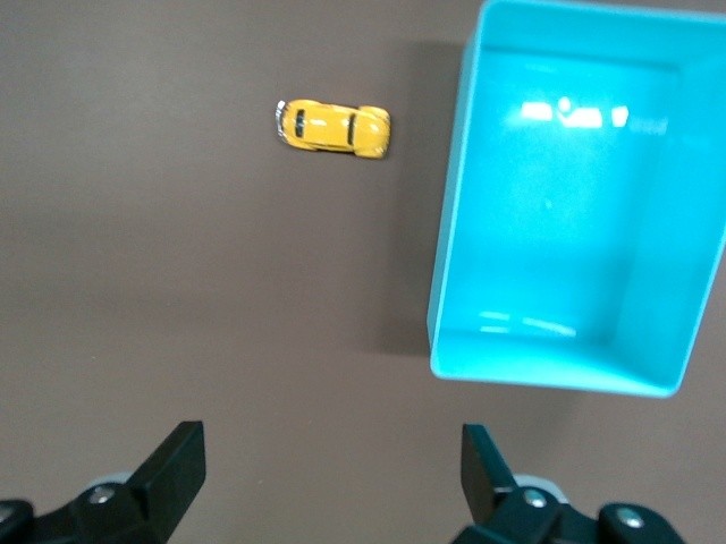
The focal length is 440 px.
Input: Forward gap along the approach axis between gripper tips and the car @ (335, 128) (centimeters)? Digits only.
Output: 28.1
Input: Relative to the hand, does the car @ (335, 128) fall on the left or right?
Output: left
